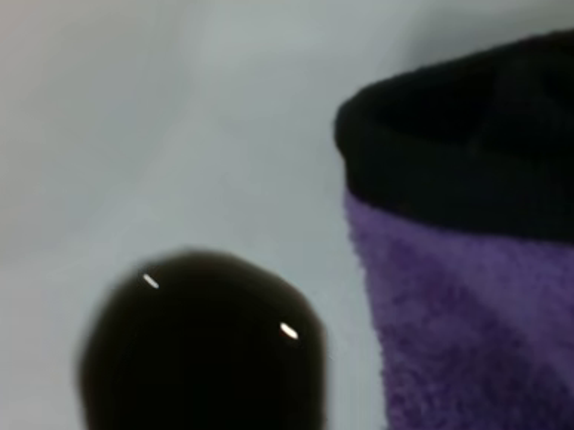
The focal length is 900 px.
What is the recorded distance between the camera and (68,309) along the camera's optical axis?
14.1 centimetres

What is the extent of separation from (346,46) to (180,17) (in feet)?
0.081

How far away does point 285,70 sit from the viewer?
13.2 centimetres

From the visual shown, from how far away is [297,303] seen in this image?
0.134 meters

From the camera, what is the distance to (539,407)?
0.334 feet

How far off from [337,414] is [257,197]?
1.36 inches

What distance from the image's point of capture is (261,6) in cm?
13.2

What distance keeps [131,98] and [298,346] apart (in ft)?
0.146

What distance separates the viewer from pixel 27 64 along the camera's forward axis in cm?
13.9

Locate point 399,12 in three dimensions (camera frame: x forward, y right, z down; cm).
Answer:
(12.8, 1.6, -2.8)

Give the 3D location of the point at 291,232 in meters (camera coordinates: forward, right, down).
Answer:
(0.133, 0.001, 0.003)

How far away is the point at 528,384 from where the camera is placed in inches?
3.98

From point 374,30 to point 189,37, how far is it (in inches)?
1.06

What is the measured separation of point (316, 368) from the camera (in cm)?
13.4
